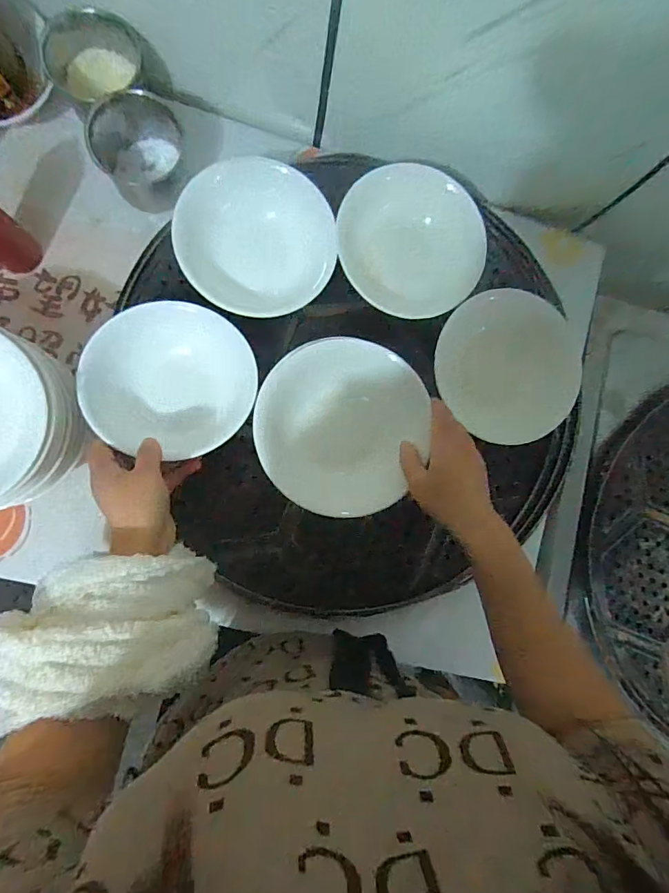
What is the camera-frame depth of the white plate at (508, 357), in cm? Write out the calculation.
Edge pixels: (507, 288), (507, 445)
Real size parallel to the image plane ≈ 17.9 cm
Size in the image = 445 - 288 = 157 px
Focal length ≈ 460 px
Depth = focal length · real size / size in the image = 460 · 17.9 / 157 = 52.4 cm
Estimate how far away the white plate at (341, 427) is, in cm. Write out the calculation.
Edge pixels: (341, 337), (341, 518)
Real size parallel to the image plane ≈ 17.8 cm
Size in the image = 518 - 337 = 181 px
Depth = focal length · real size / size in the image = 460 · 17.8 / 181 = 45.2 cm
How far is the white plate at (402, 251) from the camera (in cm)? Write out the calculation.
Edge pixels: (411, 162), (411, 320)
Real size parallel to the image plane ≈ 17.9 cm
Size in the image = 320 - 162 = 158 px
Depth = focal length · real size / size in the image = 460 · 17.9 / 158 = 52.1 cm
